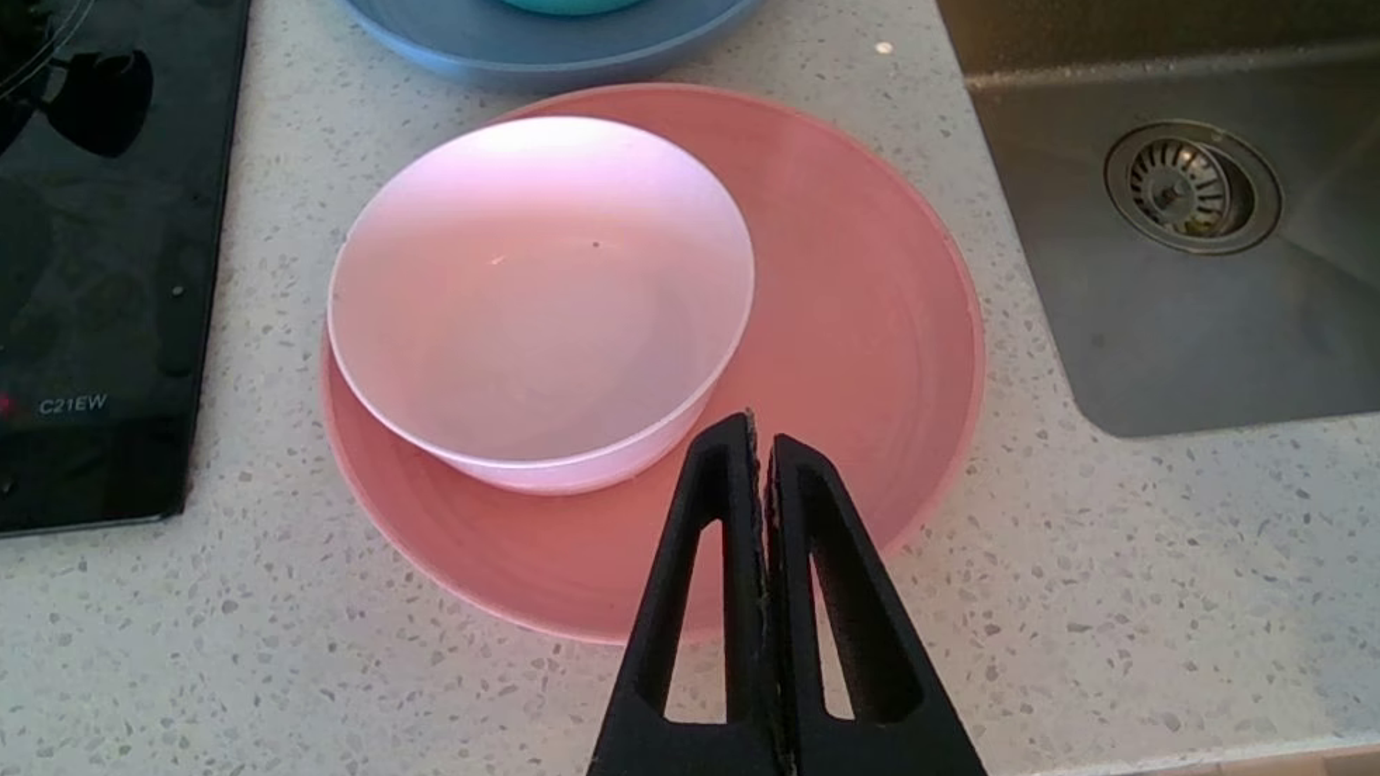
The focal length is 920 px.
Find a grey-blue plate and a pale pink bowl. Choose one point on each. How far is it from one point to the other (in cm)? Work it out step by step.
Grey-blue plate: pixel (475, 40), depth ≈ 36.1 cm
Pale pink bowl: pixel (544, 264), depth ≈ 31.3 cm
Offset in the image plane ≈ 10.7 cm
Depth offset = 36.1 - 31.3 = 4.8 cm
Straight-line distance = √(offset in the image plane² + depth offset²) = √(10.7² + 4.8²) = 11.7 cm
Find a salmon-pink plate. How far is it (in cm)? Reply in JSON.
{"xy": [857, 370], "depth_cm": 29.2}
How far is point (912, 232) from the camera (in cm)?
30.5
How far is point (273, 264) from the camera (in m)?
0.338
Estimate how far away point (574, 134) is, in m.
0.293
